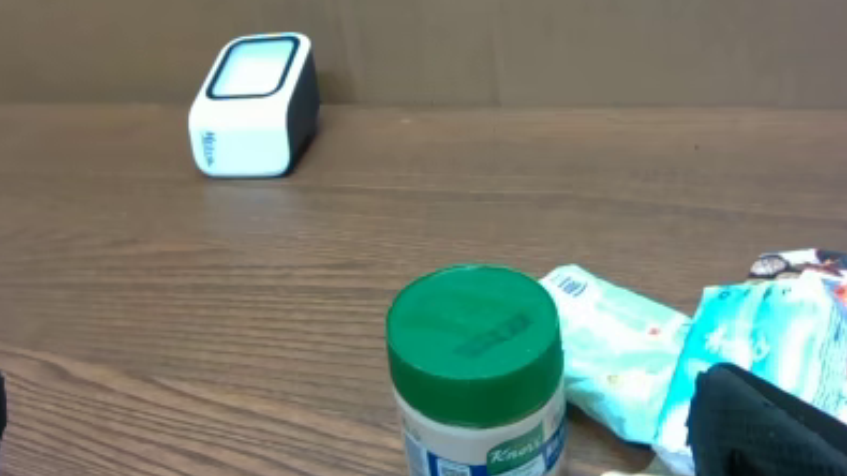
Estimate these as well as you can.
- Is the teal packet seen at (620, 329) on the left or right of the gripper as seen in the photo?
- Right, that's it.
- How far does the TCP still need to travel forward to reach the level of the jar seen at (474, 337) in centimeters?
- Something like 12.7 cm.
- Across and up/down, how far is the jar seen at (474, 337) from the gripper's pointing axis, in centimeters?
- To center the jar seen at (474, 337) on the tool axis, the gripper moves 4.0 cm to the right and 9.8 cm down.
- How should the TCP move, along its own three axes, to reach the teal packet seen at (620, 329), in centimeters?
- It's 12.0 cm to the right, 14.4 cm down and 18.7 cm forward in the gripper's frame.
